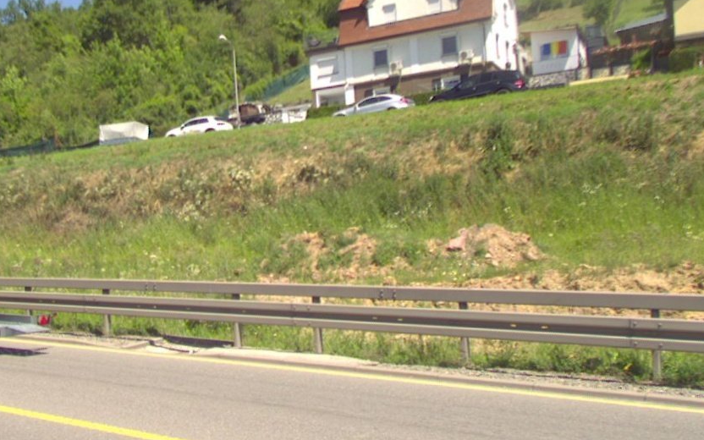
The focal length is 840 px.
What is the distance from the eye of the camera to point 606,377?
9.41 meters

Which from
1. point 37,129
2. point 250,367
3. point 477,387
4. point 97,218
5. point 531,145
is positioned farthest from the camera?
point 37,129

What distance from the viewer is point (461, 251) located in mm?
19989

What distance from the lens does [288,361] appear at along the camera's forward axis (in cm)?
1034

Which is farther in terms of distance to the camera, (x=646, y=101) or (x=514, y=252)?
(x=646, y=101)

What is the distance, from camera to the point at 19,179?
41969 mm

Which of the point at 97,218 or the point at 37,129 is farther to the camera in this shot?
the point at 37,129

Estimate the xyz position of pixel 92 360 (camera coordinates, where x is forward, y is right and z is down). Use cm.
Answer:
(1076, -342, 181)

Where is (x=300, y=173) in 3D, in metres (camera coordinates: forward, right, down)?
(34.61, -2.13, -1.86)

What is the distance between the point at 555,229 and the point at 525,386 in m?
17.7

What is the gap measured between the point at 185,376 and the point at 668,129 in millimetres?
24218

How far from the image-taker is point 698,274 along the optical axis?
14857mm

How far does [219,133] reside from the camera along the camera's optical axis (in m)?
43.9

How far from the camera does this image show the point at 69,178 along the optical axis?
4128 cm

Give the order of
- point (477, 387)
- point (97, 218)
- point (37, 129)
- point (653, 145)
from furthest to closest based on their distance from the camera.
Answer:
point (37, 129), point (97, 218), point (653, 145), point (477, 387)

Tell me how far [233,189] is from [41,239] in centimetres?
902

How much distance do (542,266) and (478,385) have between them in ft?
35.2

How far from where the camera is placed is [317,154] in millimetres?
36654

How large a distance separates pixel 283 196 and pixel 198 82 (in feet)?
140

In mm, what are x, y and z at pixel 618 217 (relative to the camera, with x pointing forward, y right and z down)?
(25287, 7106, -61)

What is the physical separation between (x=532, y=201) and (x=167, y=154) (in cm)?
1964

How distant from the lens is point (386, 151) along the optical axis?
35.4 metres
